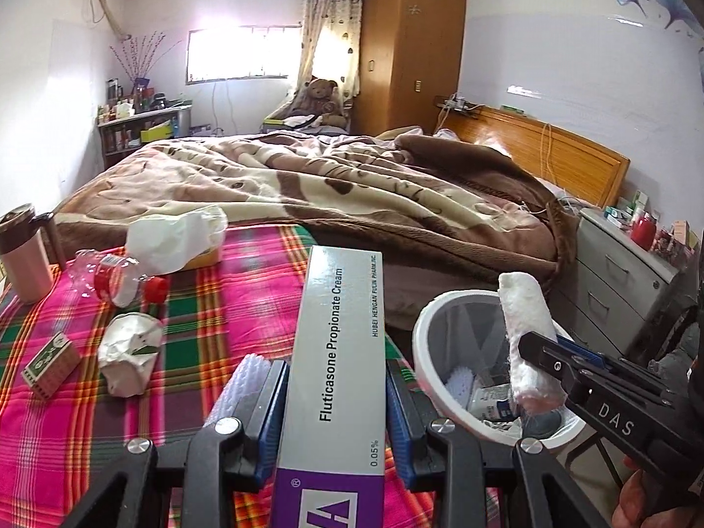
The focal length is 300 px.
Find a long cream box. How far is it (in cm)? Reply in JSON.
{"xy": [335, 379], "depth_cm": 10.2}
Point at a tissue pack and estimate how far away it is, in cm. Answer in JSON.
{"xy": [175, 240], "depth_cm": 34.7}
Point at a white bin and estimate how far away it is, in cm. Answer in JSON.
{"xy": [429, 339], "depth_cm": 32.6}
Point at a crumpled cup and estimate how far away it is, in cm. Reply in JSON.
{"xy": [128, 353], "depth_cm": 21.8}
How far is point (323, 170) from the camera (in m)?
0.86
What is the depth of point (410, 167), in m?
1.11
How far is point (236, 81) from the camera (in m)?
2.02
